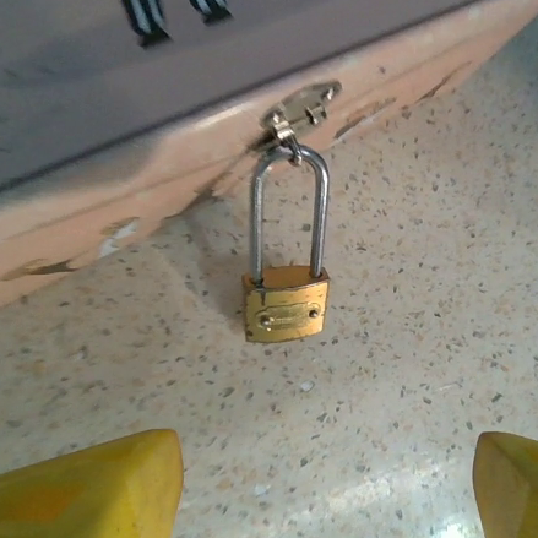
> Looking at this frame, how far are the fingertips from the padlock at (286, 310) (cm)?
7.7
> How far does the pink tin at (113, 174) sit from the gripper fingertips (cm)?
7.3
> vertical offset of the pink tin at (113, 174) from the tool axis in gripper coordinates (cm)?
up by 4.8
